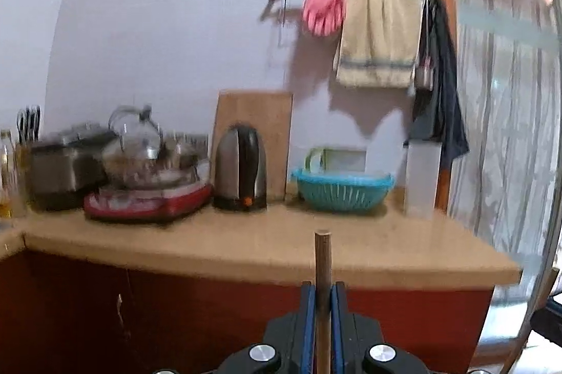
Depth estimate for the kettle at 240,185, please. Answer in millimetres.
784 mm
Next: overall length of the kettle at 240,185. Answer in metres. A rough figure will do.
0.23 m
